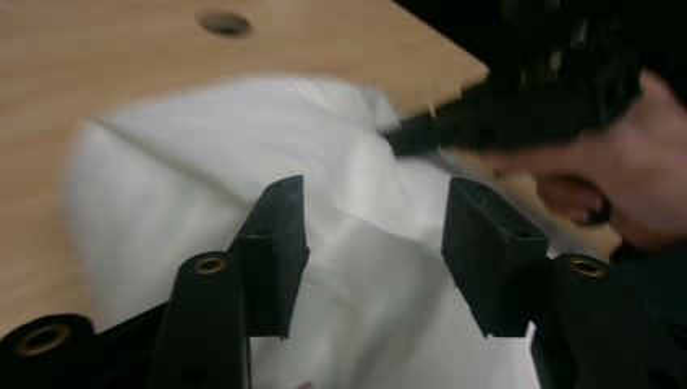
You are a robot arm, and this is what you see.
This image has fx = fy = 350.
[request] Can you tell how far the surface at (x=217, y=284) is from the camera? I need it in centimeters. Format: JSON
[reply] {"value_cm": 6.5}
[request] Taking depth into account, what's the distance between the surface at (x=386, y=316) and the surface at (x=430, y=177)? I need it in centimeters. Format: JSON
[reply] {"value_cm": 10.6}
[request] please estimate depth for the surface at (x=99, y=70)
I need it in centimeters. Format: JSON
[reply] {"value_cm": 25.1}
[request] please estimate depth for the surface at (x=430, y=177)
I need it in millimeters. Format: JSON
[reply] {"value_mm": 239}
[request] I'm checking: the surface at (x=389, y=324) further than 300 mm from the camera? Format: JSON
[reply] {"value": false}
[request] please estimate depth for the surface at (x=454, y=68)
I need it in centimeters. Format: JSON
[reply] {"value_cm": 39.2}
